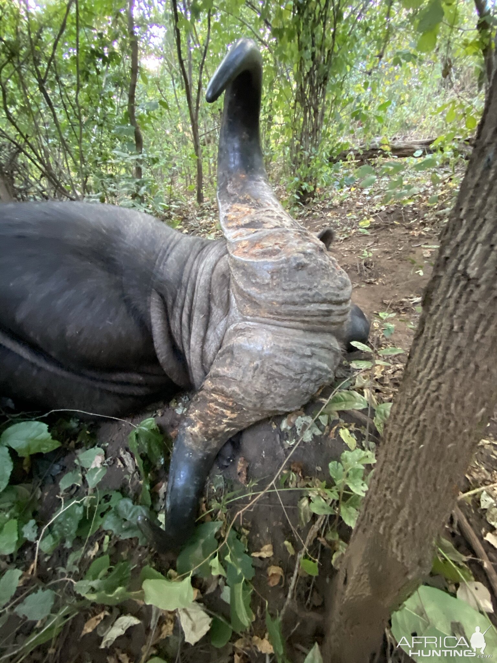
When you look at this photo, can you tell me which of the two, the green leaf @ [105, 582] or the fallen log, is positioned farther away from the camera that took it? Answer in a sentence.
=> Of the green leaf @ [105, 582] and the fallen log, the camera is farther from the fallen log.
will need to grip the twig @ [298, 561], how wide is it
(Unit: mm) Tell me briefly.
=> The real width of the twig @ [298, 561] is roughly 9 mm.
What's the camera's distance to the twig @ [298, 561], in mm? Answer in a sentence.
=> In this image, the depth of the twig @ [298, 561] is roughly 761 mm.
